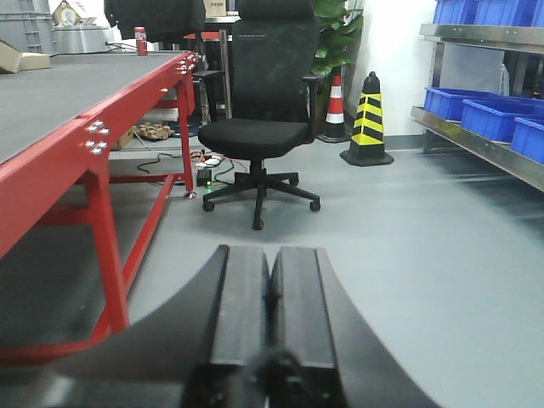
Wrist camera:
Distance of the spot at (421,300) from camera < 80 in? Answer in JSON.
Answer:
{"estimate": true}
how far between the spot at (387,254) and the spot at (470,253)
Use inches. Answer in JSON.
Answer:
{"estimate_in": 13.8}
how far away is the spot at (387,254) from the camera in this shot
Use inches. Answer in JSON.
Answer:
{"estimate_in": 70.9}
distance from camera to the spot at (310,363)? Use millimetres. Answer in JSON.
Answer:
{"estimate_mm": 76}
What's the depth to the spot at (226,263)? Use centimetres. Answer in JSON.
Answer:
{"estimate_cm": 10.8}
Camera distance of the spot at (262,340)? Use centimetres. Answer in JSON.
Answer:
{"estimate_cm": 8.4}
